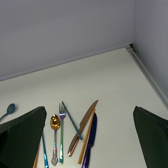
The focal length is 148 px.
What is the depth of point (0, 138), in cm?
7.6
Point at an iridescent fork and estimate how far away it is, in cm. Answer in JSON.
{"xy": [61, 131], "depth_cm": 48.7}
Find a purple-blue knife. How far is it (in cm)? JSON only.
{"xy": [89, 150], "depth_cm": 42.6}
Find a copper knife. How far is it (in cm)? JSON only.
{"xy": [82, 127], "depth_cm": 47.9}
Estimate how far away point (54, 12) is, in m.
0.590
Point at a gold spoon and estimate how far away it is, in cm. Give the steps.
Pixel: (55, 122)
Opposite edges: (55, 114), (55, 165)
Apparent size = 165 - 114 = 51 px
True size ≈ 15.8 cm
Distance from the camera = focal length * true size / apparent size = 148 * 15.8 / 51 = 45.9 cm
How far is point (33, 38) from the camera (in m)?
0.649
